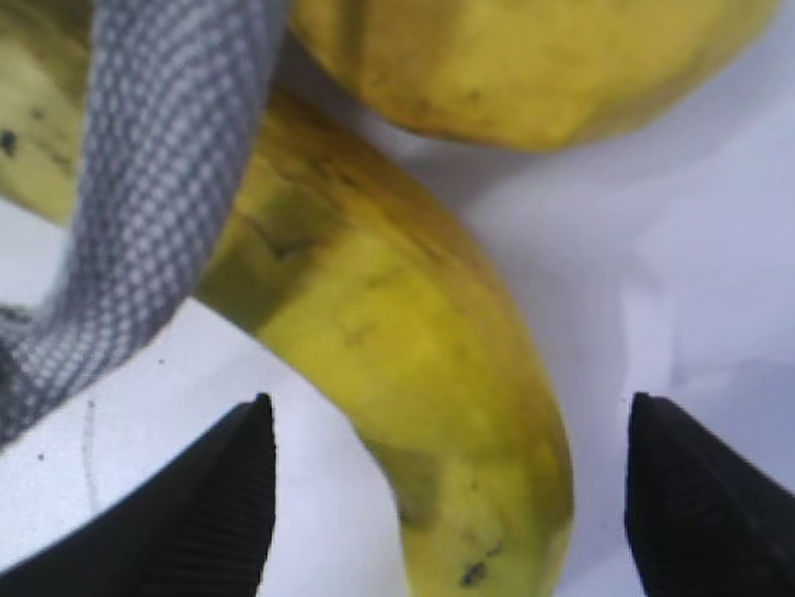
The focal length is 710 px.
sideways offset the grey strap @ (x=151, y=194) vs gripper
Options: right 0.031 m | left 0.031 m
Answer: left 0.031 m
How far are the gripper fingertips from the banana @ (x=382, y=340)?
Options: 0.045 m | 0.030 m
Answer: 0.030 m
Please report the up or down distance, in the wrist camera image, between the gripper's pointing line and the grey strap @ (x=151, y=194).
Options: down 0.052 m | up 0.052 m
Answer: up 0.052 m
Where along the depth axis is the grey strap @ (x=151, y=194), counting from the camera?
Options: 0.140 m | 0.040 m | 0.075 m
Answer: 0.075 m
